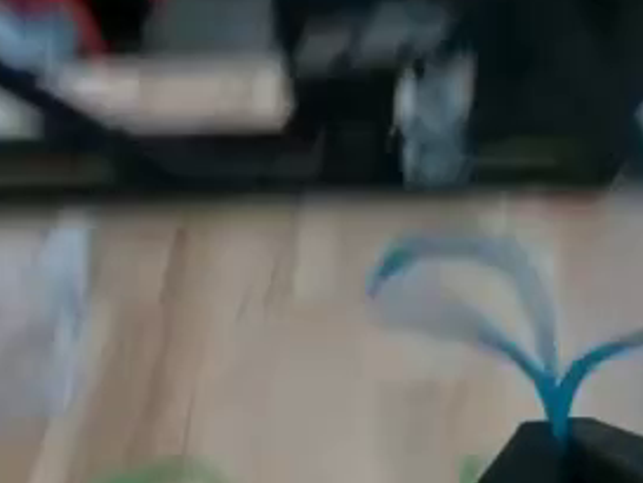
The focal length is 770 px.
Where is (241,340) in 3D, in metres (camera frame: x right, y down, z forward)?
(-0.047, 0.063, 0.493)

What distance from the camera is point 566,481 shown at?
7.8 centimetres

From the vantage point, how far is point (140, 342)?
19.74 inches

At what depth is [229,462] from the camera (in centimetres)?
42.9

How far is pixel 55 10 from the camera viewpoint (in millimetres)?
1871

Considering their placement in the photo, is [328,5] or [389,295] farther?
[389,295]

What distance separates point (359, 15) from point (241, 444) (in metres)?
0.275

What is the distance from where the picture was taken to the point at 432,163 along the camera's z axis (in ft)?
1.881

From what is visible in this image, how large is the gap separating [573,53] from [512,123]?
3.3cm

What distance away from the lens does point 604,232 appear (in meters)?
0.528

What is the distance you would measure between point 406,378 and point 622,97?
0.276 meters

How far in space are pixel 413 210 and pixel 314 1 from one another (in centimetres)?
34.6

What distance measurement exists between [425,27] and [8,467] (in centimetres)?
34.3

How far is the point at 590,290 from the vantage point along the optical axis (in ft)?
1.600

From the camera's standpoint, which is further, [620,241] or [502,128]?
[620,241]

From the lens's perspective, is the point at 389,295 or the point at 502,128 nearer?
the point at 502,128

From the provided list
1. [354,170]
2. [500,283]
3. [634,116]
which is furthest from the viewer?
[354,170]

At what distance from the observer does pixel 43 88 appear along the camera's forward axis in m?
0.545

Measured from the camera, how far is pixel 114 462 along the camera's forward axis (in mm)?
439

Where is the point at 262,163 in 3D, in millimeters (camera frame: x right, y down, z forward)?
(-39, -56, 595)

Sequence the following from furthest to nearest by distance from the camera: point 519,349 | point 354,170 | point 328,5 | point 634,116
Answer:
point 354,170
point 519,349
point 328,5
point 634,116

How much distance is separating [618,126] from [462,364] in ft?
0.899

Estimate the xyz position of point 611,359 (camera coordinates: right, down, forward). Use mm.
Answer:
(179, 72, 445)
